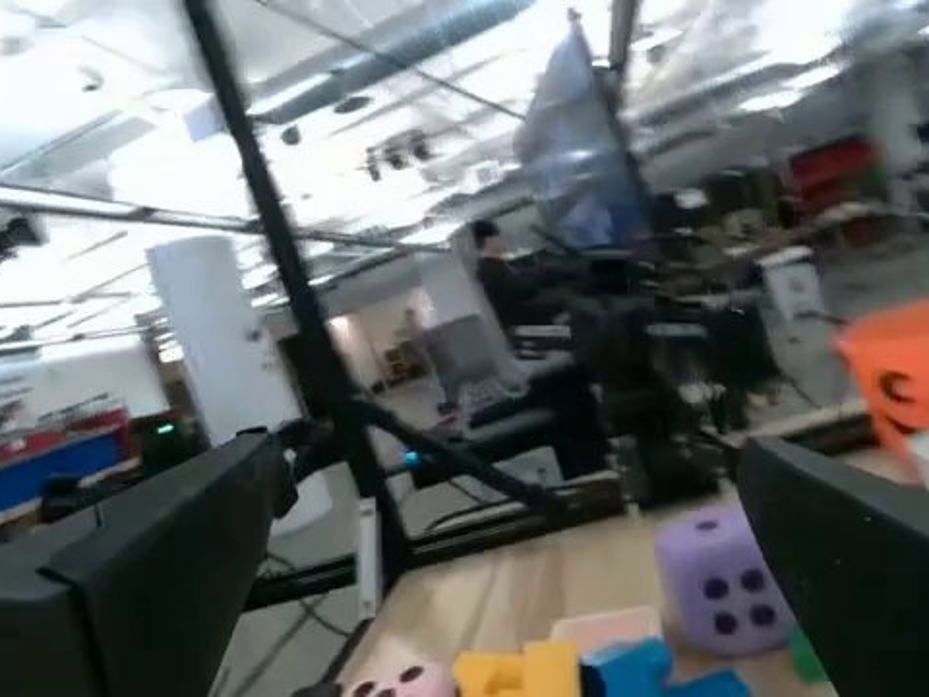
the purple die at (734, 610) forward distance from tips along the approach axis (centimeters) ... 24.6
the purple die at (734, 610) lateral offset from jaws (centimeters; use signs: + is left) ... -18.3
